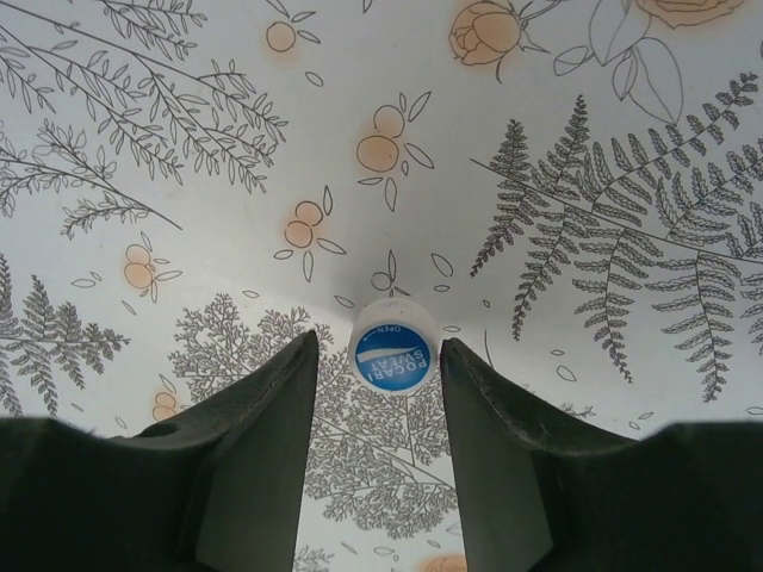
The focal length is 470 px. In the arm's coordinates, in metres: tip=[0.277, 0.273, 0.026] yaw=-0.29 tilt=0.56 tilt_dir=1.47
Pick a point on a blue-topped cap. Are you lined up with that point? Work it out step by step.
Blue-topped cap: pixel (391, 359)
Spot straight below the gripper: (378, 344)
Error right in the image ~ 0.006 m
Error up in the image ~ 0.002 m
Image right, in the arm's axes = (cos(yaw), sin(yaw)) = (cos(-0.29), sin(-0.29)) = (0.958, -0.286)
Image up, in the arm's axes = (-sin(yaw), cos(yaw)) = (0.286, 0.958)
Move = error right * image right + error up * image up = 0.006 * (0.958, -0.286) + 0.002 * (0.286, 0.958) = (0.006, 0.000) m
Target = tip + move = (0.277, 0.273) + (0.006, 0.000) = (0.283, 0.273) m
Length of the move = sqrt(0.006**2 + 0.000**2) = 0.006 m
Lined up (within 0.02 m)? 0.006 < 0.02, so yes
